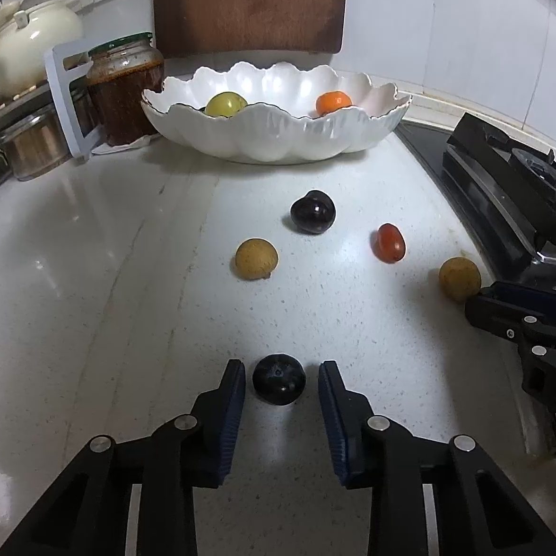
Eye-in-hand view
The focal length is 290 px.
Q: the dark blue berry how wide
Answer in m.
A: 0.023 m
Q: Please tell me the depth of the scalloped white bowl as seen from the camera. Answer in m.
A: 0.186 m
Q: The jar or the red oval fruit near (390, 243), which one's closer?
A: the red oval fruit
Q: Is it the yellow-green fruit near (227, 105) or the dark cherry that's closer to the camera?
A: the dark cherry
